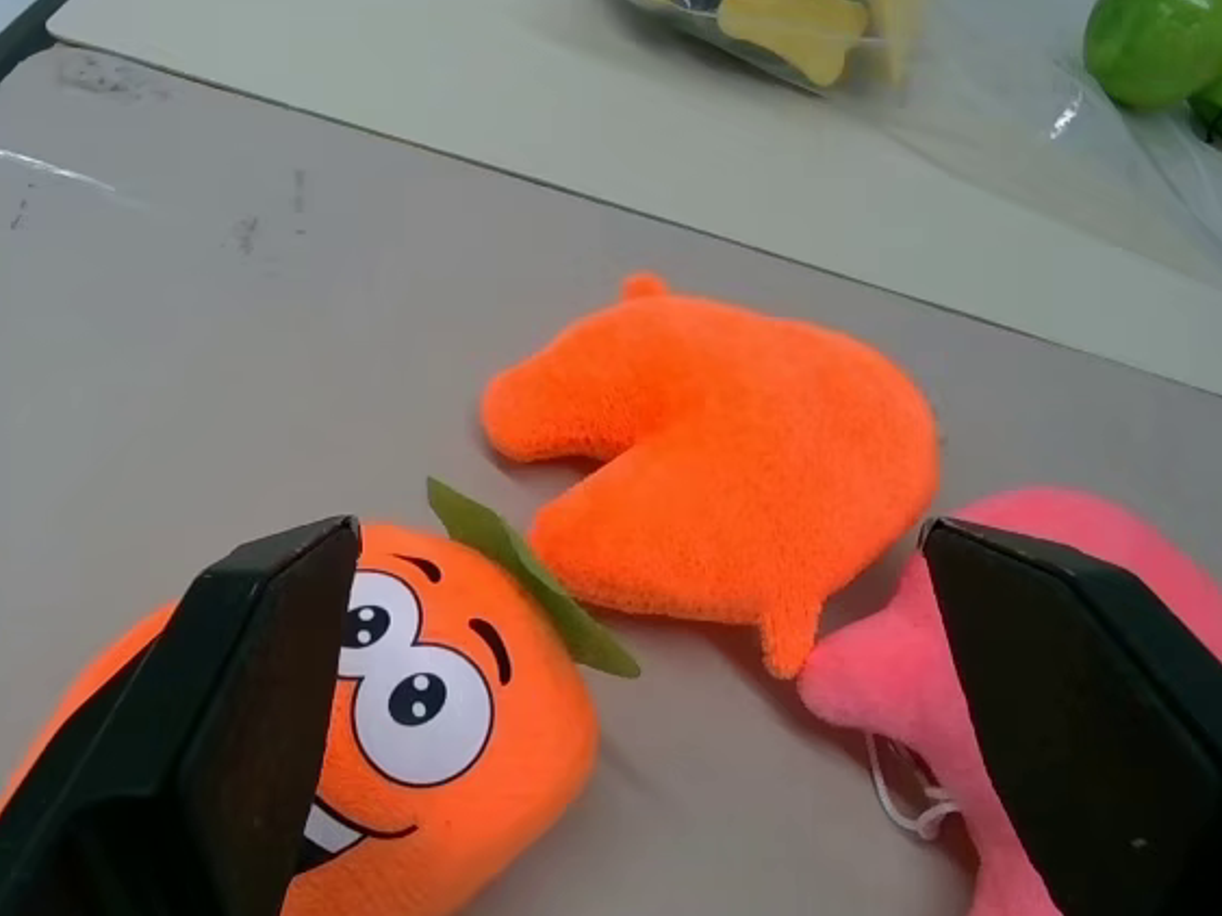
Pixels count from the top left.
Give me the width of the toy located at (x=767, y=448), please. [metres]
Around 0.106 m across.
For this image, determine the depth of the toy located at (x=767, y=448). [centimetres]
19.4 cm or so.
